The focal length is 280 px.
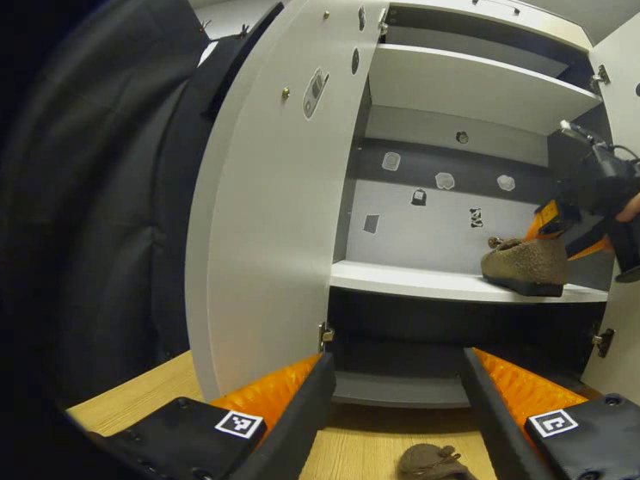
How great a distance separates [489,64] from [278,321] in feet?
1.827

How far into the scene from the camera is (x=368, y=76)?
0.491m

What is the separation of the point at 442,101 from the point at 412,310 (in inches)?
22.15

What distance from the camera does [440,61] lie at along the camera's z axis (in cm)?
37.6

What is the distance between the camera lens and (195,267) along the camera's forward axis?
11.1cm

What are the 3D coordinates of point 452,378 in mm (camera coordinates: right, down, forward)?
(206, 272, 373)

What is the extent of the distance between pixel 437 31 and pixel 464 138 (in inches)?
12.62

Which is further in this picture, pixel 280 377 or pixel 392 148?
pixel 392 148

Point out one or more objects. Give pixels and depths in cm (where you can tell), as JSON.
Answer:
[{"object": "wooden bench", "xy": [356, 467]}, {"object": "shoe cabinet", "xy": [468, 89], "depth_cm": 43.8}]

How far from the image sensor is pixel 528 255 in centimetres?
26.8

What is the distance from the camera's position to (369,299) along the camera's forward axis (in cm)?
58.7

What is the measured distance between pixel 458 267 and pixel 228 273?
1.940 feet

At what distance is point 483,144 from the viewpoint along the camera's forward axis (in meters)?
0.551

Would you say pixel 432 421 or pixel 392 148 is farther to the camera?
pixel 392 148

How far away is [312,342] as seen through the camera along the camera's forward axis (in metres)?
0.295

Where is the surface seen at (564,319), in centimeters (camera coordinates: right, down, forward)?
(47.2, 19.6, 36.7)

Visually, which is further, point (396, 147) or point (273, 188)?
point (396, 147)

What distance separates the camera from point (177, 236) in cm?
84.0
